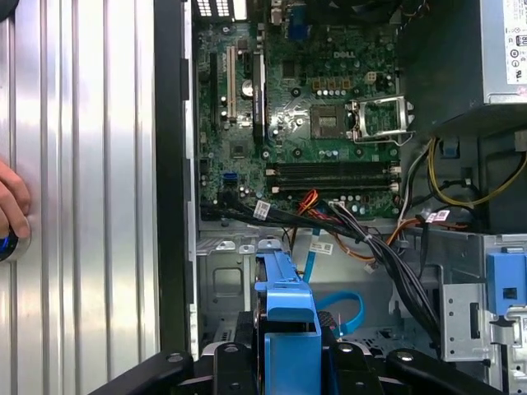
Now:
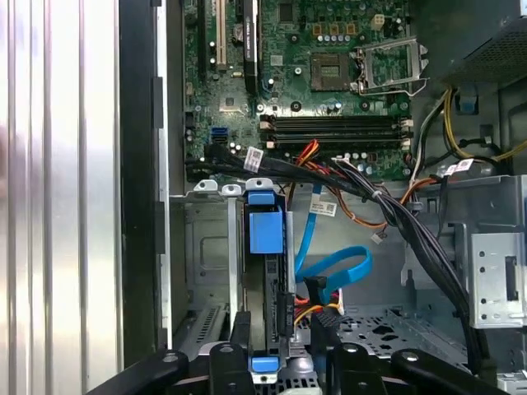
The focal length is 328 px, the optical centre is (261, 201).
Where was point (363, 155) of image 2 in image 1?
[357, 197]
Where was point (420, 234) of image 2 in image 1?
[403, 274]
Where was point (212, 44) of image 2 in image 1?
[223, 98]
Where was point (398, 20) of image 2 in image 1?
[389, 77]
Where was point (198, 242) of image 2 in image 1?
[210, 272]
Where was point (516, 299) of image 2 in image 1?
[478, 337]
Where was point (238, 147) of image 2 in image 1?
[247, 191]
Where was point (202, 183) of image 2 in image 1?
[222, 243]
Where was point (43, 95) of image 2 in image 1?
[71, 141]
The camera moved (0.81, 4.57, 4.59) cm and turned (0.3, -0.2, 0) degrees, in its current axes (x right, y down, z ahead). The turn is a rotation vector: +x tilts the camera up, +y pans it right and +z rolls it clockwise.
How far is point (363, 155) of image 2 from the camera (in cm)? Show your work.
Same point in image 1: (357, 197)
Lens distortion: small
Without the rotation = (357, 197) rotated by (-0.3, 0.2, 0) degrees = (358, 199)
Parallax in y = 199 - 155 = 44 px
Pixels from centre = 199 - 201 = -2 px
Depth = (focal length * move down - pixels from centre * move ahead) / parallax = (328 * 4.57 - (-2) * 4.59) / 44 = (1498.96 - (-9.18)) / 44 = 1508.14 / 44 = 34.3 cm
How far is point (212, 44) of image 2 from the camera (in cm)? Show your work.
Same point in image 1: (223, 98)
Lens distortion: small
Without the rotation = (223, 98) rotated by (-0.3, 0.2, 0) degrees = (224, 100)
Parallax in y = 100 - 44 = 56 px
Pixels from centre = 100 - 201 = -101 px
Depth = (focal length * move down - pixels from centre * move ahead) / parallax = (328 * 4.57 - (-101) * 4.59) / 56 = (1498.96 - (-463.59)) / 56 = 1962.55 / 56 = 35.0 cm
